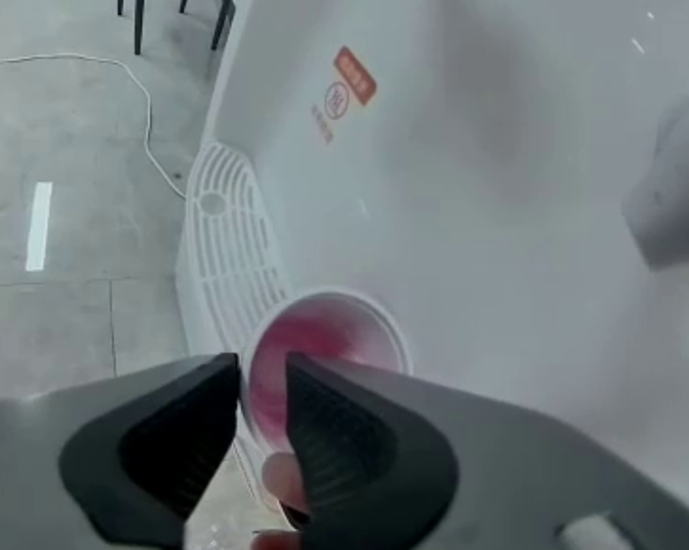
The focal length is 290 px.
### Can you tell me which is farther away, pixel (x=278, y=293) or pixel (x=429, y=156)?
Pixel (x=278, y=293).

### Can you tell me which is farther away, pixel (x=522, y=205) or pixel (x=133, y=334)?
Pixel (x=133, y=334).

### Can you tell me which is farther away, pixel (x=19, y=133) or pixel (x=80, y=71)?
Pixel (x=80, y=71).

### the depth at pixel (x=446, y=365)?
Approx. 0.106 m.

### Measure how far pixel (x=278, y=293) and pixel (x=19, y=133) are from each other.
Approx. 0.874 m.

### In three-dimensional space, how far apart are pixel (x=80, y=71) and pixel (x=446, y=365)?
Approx. 1.139 m.

